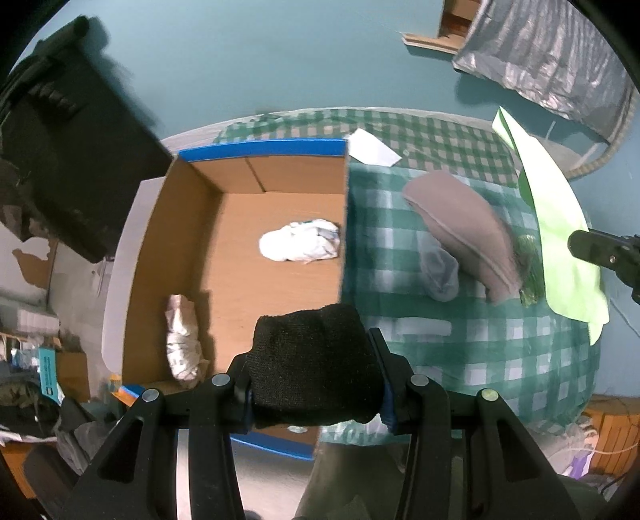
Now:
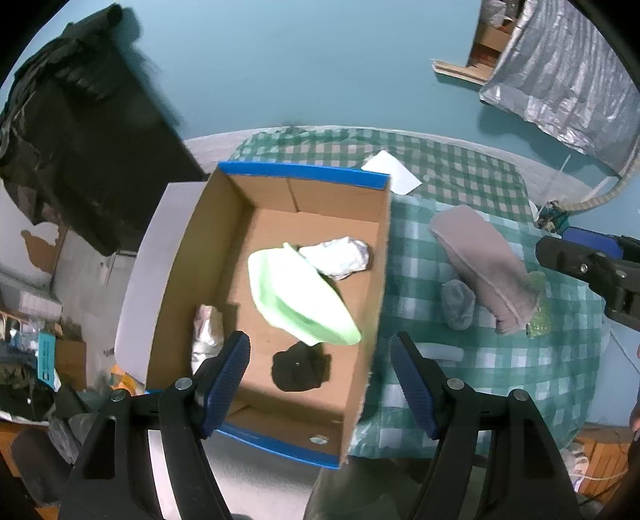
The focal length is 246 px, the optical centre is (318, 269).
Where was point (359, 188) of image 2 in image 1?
[317, 157]
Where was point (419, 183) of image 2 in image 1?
[399, 158]
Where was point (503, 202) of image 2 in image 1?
[488, 172]
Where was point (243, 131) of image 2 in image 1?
[218, 123]
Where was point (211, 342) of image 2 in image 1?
[183, 332]
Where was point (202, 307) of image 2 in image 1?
[172, 297]
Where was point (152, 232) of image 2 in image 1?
[128, 231]
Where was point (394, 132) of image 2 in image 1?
[370, 109]
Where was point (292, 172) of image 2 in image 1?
[250, 150]
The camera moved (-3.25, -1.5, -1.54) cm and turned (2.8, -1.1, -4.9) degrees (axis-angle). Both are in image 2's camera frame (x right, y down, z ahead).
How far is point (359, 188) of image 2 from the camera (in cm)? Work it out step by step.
In image 1: (317, 157)
Lens distortion: too large to triangulate
Depth by eye ≈ 27.7 cm
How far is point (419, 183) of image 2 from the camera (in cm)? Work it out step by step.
In image 1: (399, 158)
Lens distortion: too large to triangulate
Depth by eye ≈ 72.9 cm
